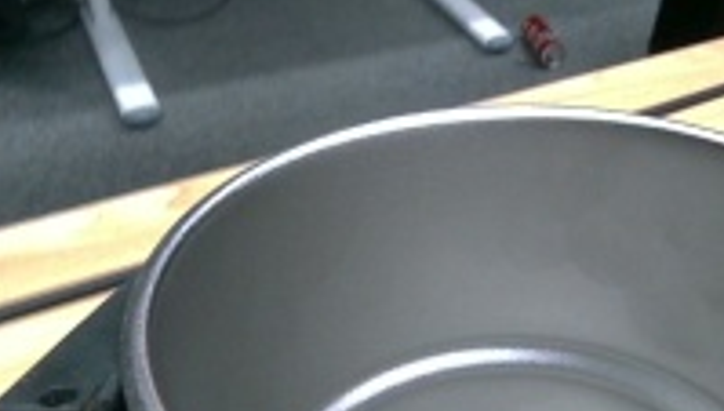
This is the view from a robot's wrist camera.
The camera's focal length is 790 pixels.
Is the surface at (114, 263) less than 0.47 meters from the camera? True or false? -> true
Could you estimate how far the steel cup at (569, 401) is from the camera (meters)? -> 0.110 meters
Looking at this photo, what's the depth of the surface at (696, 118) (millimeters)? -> 416 millimeters
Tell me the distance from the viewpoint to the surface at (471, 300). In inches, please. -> 4.2 inches
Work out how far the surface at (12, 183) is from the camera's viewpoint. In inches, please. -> 55.2 inches
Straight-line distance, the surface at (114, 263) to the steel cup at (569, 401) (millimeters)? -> 256 millimeters
